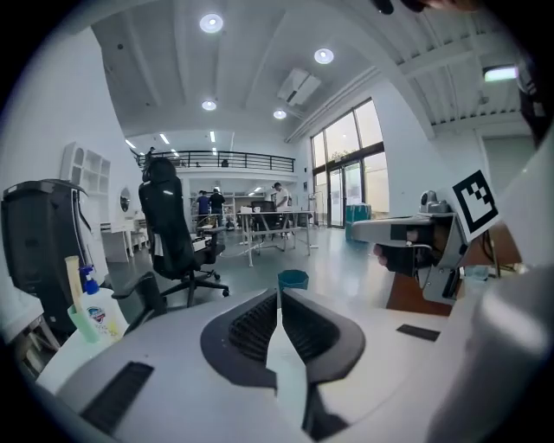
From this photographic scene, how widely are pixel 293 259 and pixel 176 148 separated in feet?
28.368

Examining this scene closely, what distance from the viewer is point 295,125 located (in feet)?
19.309

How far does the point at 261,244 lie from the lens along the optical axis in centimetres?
298.0

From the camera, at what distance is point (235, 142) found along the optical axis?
5.608 meters

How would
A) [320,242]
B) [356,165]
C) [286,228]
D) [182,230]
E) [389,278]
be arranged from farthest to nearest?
[356,165], [320,242], [286,228], [389,278], [182,230]

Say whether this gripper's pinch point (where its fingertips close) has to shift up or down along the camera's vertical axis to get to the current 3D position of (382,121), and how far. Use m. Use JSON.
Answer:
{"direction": "up", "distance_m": 2.755}

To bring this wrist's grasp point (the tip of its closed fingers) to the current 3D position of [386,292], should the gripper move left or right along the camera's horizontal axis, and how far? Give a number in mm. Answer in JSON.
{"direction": "right", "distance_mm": 1024}

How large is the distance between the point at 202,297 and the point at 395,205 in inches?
155.77

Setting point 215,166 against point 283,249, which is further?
point 215,166

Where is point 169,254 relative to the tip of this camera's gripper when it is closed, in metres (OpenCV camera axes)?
(-0.756, 0.163, 0.616)

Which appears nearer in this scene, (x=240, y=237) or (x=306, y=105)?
(x=240, y=237)

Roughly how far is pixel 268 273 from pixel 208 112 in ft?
23.887

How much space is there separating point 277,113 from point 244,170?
9.164ft

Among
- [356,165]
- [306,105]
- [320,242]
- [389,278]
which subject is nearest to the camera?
[389,278]

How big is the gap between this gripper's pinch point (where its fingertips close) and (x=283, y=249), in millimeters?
2377

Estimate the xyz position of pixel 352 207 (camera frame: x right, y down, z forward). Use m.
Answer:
(1.733, -0.376, 2.818)

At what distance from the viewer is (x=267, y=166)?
6.235m

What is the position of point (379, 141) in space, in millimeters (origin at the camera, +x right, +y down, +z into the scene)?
(2941, -2396, 2883)

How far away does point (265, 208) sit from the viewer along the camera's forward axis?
8.064 feet

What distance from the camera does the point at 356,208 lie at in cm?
273.1

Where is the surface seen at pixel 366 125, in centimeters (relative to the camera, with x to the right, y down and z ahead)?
(280.0, -311.8, 312.7)

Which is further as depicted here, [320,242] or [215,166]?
[215,166]

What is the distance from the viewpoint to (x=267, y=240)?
341.0 cm

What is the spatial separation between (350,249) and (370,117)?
13.678ft

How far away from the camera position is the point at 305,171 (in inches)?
233.07

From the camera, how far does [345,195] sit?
171.49 inches

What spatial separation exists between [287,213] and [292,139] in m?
6.052
